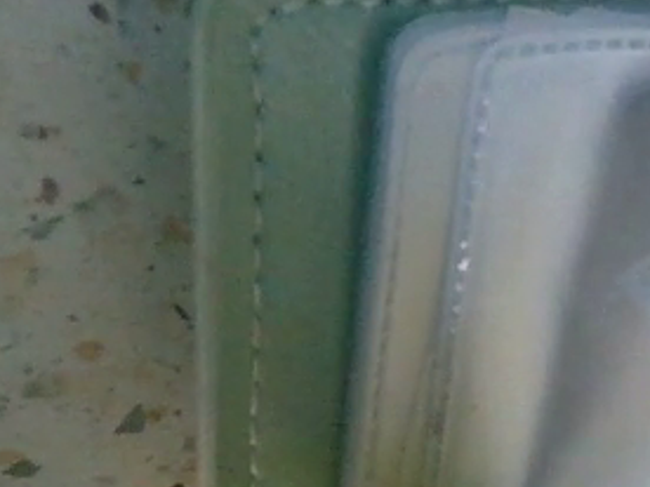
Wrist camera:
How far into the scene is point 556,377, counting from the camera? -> 8.4 cm
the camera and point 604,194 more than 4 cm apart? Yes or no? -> yes
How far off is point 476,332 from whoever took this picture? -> 7.9 cm
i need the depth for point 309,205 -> 7.2 cm
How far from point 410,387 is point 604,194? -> 2.4 cm
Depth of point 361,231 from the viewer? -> 7.4 cm
